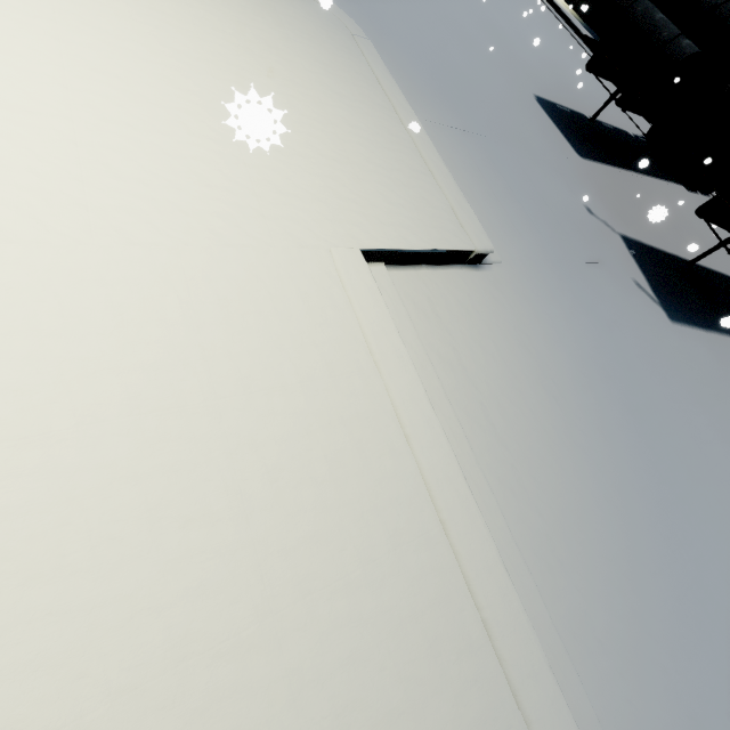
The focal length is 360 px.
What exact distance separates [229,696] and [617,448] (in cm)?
444

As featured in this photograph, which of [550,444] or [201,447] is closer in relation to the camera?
[201,447]

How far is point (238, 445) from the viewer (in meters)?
2.25

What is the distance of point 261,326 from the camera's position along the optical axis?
2689mm

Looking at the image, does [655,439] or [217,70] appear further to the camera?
[655,439]

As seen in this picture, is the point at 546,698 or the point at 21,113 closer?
the point at 546,698

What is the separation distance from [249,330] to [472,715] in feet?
9.06

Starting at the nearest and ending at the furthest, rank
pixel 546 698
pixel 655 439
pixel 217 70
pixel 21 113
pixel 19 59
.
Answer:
pixel 546 698
pixel 21 113
pixel 19 59
pixel 217 70
pixel 655 439

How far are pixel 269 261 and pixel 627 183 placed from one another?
35.6 feet

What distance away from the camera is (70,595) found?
1649 millimetres

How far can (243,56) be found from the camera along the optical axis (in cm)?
417

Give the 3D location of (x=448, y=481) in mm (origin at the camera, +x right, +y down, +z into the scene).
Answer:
(624, 870, 2717)

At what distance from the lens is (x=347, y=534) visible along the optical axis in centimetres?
227

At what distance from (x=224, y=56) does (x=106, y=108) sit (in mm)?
1752

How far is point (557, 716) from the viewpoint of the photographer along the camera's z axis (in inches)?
89.6

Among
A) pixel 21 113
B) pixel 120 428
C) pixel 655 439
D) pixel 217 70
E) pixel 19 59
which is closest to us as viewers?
pixel 120 428

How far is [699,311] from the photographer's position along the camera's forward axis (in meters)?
7.52

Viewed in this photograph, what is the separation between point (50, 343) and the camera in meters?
2.07

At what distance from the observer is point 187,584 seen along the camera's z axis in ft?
6.04

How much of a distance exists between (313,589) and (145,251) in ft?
8.09

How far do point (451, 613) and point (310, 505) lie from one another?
3.75 feet

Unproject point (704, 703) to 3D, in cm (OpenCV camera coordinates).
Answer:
(295, 294, 317)

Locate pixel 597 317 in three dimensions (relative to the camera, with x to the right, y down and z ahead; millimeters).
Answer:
(3508, -715, 5516)
